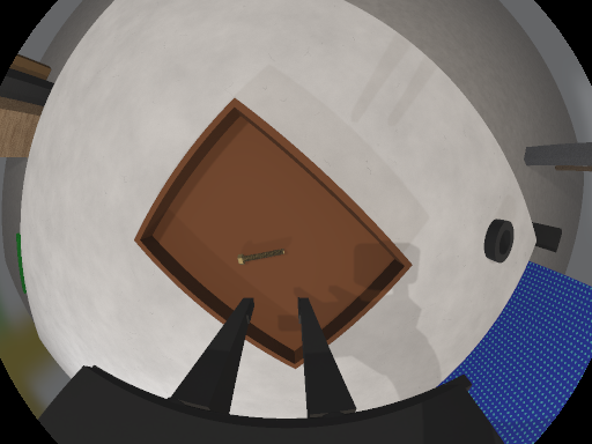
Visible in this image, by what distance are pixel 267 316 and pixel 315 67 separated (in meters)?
0.228

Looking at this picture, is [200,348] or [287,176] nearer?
[287,176]

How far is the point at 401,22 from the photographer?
0.661m

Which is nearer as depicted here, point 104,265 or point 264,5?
point 264,5

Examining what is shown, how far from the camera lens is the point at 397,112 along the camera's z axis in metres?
0.149

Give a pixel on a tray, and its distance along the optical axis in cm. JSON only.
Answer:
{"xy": [265, 214], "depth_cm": 15.7}

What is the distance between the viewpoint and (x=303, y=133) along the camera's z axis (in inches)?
5.94

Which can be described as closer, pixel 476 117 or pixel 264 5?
pixel 264 5

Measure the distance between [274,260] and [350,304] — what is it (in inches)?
3.18

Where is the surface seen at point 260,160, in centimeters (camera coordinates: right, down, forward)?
(-2.7, -4.8, 15.0)

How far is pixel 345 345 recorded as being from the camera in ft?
0.598

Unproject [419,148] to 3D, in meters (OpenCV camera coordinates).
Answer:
(0.113, -0.067, 0.154)

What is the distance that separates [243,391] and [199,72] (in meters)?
0.366

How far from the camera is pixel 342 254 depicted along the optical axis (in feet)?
0.536

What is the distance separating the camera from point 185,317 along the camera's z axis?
17.3 centimetres

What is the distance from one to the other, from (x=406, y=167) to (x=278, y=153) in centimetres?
11.2

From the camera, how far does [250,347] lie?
180mm

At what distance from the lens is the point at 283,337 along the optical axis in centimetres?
17.5

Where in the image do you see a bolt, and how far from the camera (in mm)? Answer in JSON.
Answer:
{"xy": [259, 256], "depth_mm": 155}
